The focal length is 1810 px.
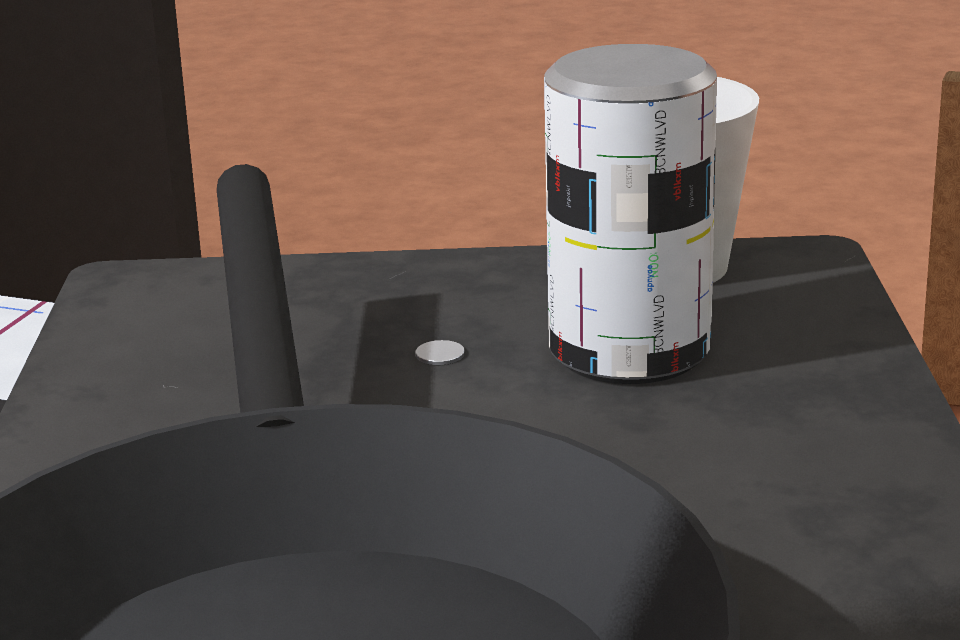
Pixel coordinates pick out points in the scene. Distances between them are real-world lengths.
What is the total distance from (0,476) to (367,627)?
179 mm

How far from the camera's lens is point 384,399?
2.331ft

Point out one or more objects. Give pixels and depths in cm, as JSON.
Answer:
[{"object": "coin", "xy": [440, 352], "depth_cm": 74.3}]

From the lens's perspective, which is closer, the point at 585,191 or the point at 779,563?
the point at 779,563

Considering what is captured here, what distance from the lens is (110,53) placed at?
2.147 metres

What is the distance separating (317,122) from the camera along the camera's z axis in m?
3.640

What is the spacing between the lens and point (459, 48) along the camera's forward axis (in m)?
4.099

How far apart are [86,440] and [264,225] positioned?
0.351 feet

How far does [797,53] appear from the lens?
156.53 inches

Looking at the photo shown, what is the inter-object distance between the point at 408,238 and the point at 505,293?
2256mm

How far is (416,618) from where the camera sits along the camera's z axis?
56.3 cm

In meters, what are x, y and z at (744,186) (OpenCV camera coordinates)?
(0.472, -0.238, 3.226)

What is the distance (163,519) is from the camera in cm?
58.9

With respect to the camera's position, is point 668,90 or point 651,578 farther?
point 668,90

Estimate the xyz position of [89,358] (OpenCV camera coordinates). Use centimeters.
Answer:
(-16.3, 1.6, 75.4)

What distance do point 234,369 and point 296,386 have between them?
0.392ft

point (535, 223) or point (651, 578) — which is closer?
point (651, 578)

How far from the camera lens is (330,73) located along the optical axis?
12.965ft
